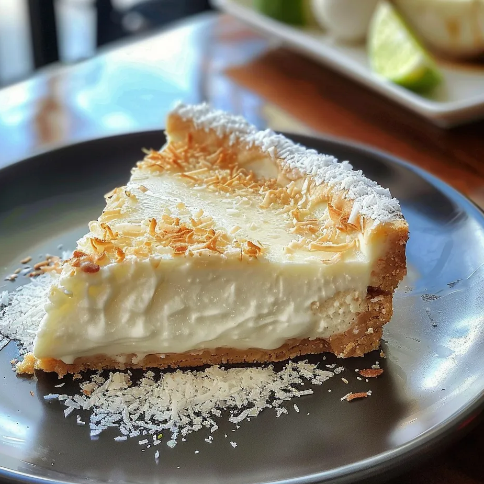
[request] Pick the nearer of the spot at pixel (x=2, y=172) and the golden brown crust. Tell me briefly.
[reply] The golden brown crust is closer.
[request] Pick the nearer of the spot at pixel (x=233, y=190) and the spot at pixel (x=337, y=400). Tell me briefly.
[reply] The spot at pixel (x=337, y=400) is closer.
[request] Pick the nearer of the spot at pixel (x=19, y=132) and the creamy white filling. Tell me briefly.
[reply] The creamy white filling is closer.
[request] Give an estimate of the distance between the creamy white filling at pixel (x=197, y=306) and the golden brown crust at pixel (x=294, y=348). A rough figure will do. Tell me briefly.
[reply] Best guess: 0.03 metres.
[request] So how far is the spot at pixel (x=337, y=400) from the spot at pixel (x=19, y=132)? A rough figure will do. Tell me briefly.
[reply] Straight line: 0.22 metres.
